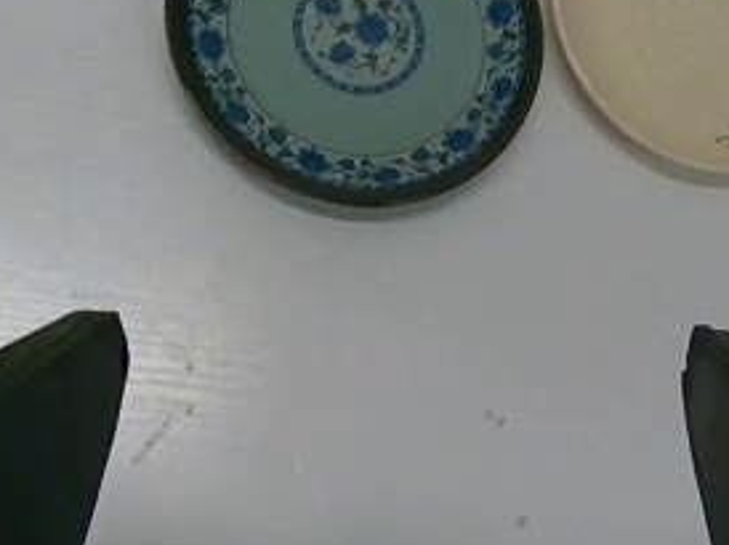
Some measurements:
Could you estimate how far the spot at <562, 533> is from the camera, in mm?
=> 402
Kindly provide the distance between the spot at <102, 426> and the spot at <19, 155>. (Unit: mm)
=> 262
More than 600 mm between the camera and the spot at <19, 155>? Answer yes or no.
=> No
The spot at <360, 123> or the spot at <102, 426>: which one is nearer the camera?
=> spot at <102, 426>
